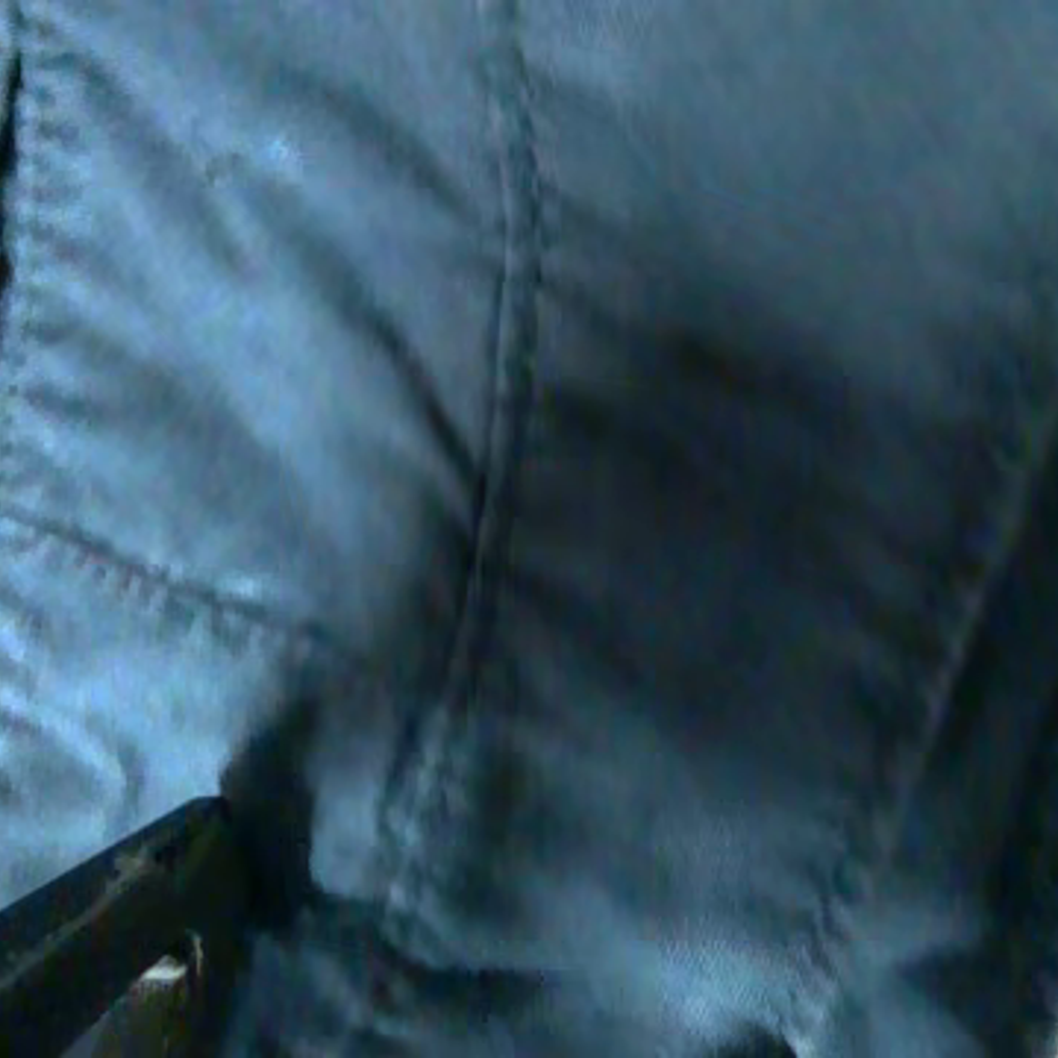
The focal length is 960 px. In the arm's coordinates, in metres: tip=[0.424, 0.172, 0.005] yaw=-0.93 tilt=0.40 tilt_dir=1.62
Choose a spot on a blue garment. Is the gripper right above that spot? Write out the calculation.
Blue garment: at (521, 398)
Where the gripper would land: (644, 874)
Gap right in the image ≈ -0.011 m
Gap up in the image ≈ 0.048 m
Image right, in the arm's axes = (cos(yaw), sin(yaw)) = (cos(-0.93), sin(-0.93)) = (0.598, -0.802)
Image up, in the arm's axes = (-sin(yaw), cos(yaw)) = (0.802, 0.598)
Move = gap right × image right + gap up × image up = -0.011 × (0.598, -0.802) + 0.048 × (0.802, 0.598) = (0.032, 0.038) m
New position = tip + move = (0.424, 0.172) + (0.032, 0.038) = (0.456, 0.210) m
Length of the move = √(0.032² + 0.038²) = 0.050 m
Lined up (within 0.02 m)? 0.050 ≥ 0.02, so no
